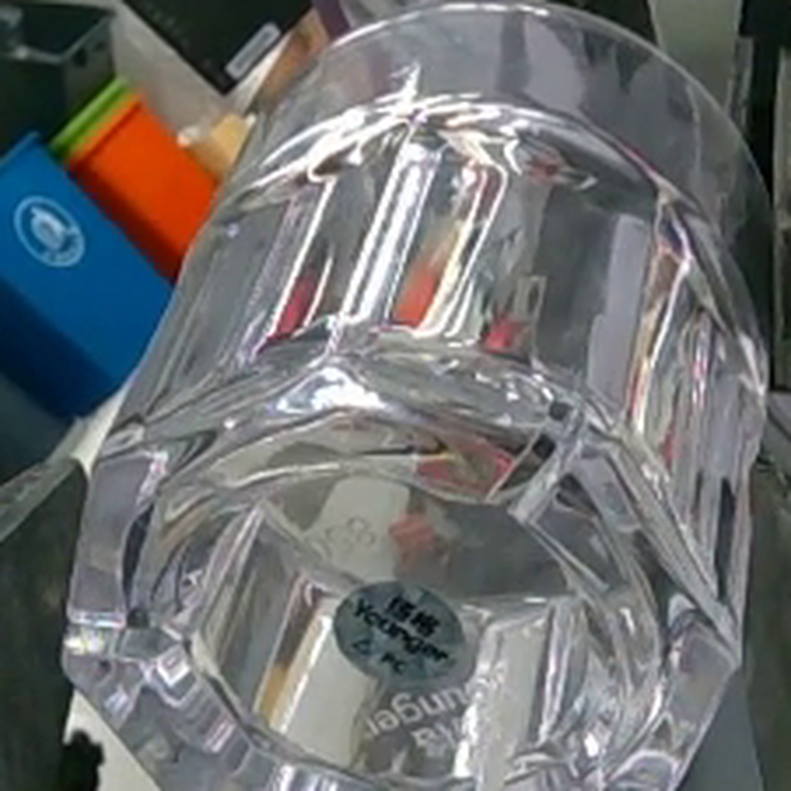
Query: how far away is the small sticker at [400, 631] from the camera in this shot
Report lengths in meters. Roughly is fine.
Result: 0.14 m.
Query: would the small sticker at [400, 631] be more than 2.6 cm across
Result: Nope.
